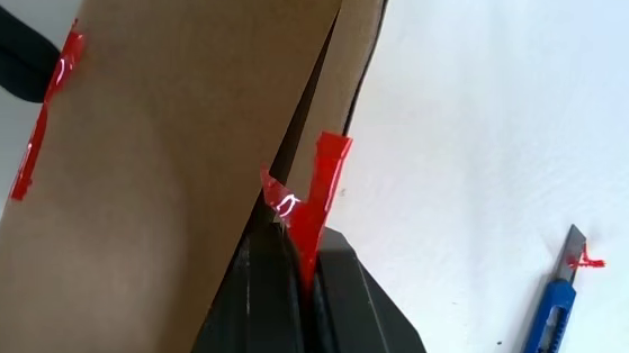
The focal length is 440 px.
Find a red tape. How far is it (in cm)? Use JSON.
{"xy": [72, 50], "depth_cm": 11.1}
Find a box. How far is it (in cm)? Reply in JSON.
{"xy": [230, 36], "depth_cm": 12.4}
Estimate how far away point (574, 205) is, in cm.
21.0
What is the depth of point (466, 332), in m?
0.214
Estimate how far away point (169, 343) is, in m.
0.119
